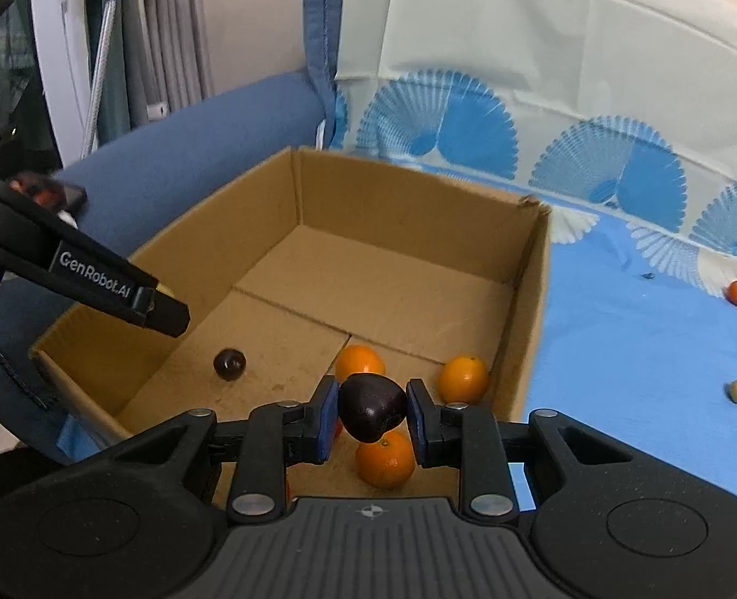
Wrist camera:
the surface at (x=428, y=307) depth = 38 cm.
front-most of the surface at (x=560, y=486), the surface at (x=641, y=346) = The surface at (x=560, y=486).
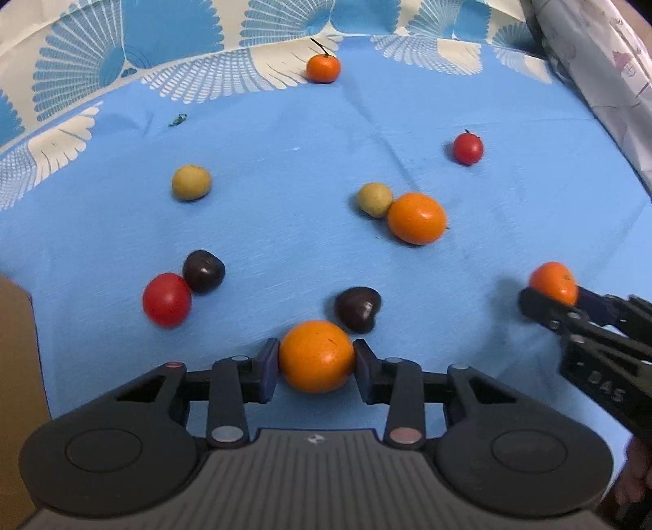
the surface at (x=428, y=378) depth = 10 cm.
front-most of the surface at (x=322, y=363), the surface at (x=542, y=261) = The surface at (x=322, y=363).
